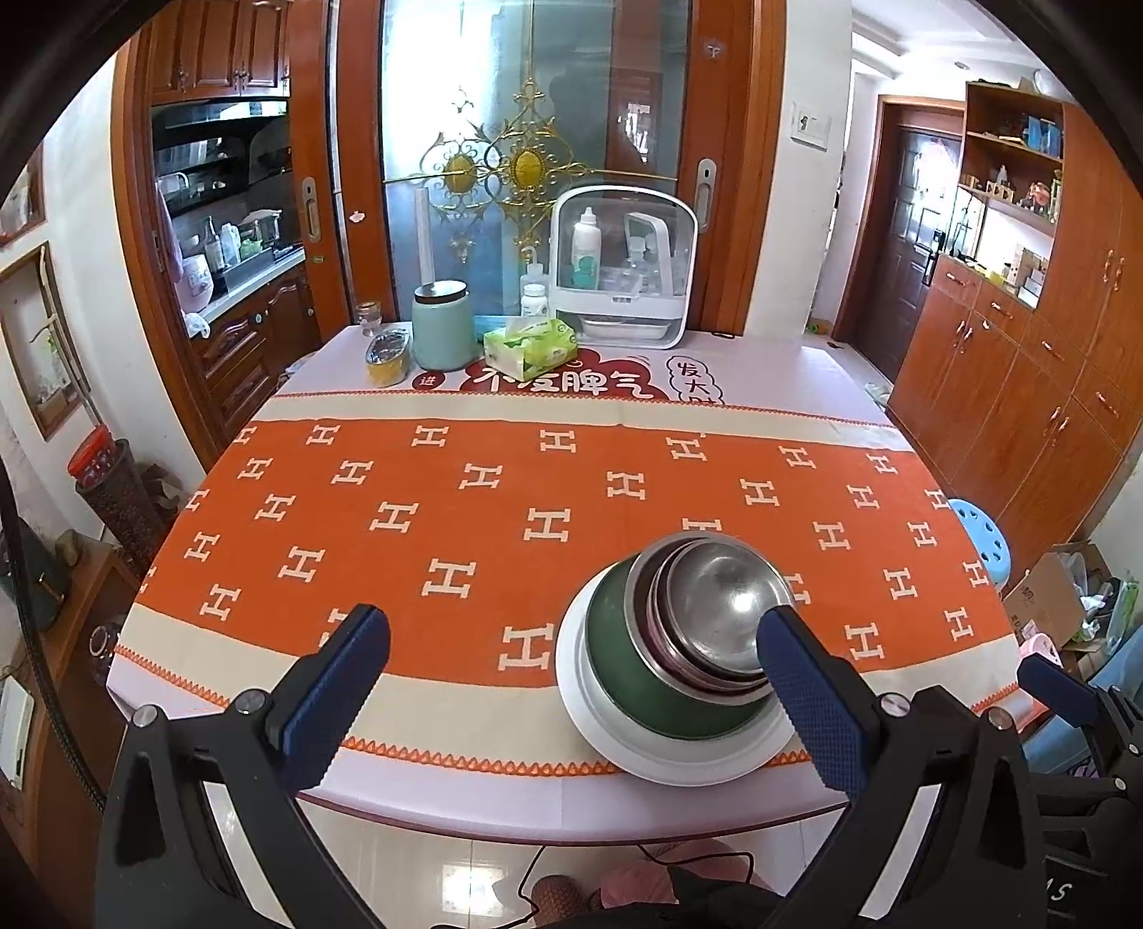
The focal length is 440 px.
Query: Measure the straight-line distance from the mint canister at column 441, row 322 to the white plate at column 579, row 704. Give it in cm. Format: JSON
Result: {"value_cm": 58.9}
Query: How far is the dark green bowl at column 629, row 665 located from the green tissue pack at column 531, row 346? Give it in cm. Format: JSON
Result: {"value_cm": 52.2}
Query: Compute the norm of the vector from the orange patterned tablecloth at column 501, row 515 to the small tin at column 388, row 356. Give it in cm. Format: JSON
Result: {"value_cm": 37.6}
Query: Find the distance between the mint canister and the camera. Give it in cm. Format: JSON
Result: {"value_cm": 65.3}
